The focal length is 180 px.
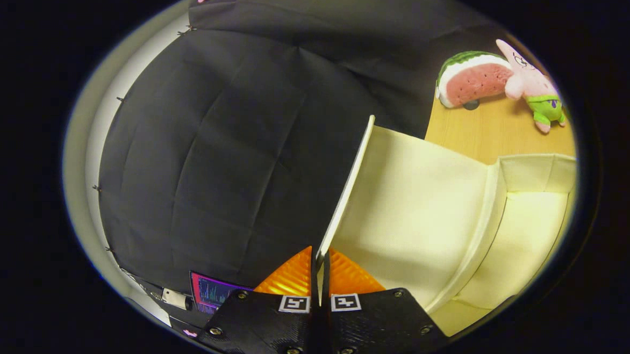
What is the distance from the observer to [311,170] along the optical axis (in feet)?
2.43

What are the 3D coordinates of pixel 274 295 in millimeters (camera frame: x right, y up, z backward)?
(-21, -67, -67)

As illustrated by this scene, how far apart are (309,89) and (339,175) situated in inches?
18.41

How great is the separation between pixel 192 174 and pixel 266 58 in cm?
68.3

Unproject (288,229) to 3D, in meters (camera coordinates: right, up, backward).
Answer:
(-0.115, -0.260, -0.734)

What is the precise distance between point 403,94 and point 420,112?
153mm

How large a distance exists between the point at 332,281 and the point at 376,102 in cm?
91.2

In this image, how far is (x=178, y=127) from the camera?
0.56 meters

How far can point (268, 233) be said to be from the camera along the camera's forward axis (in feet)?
2.32

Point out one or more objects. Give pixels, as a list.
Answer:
- box (532,230)
- table (473,133)
- watermelon plush (473,79)
- pink star plush (532,82)

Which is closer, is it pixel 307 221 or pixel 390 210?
pixel 390 210

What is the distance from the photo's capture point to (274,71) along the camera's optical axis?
65.2 cm

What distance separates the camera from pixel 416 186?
0.570 feet

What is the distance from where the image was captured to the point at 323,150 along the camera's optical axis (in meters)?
0.75

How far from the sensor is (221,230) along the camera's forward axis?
0.65m

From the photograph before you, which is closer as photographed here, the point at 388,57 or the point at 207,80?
the point at 388,57

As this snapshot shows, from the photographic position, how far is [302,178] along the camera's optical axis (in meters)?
0.73
